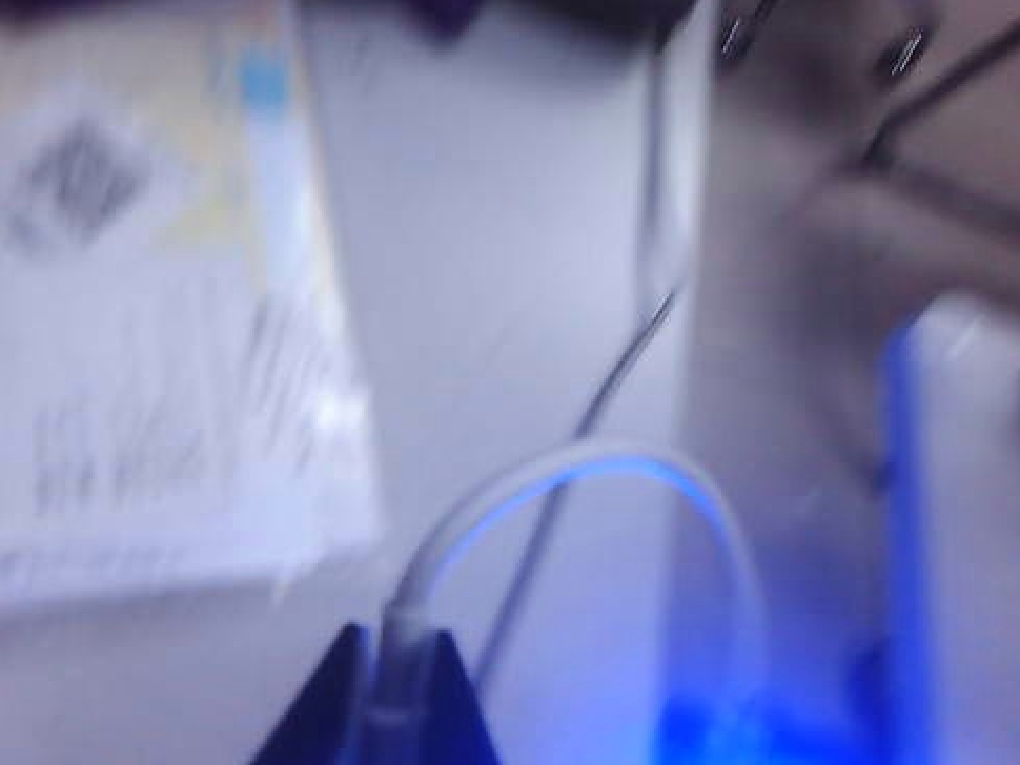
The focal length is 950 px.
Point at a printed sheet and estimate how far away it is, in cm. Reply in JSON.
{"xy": [70, 366], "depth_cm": 27.3}
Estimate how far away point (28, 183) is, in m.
0.29
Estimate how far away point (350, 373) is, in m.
0.31
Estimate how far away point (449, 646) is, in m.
0.09
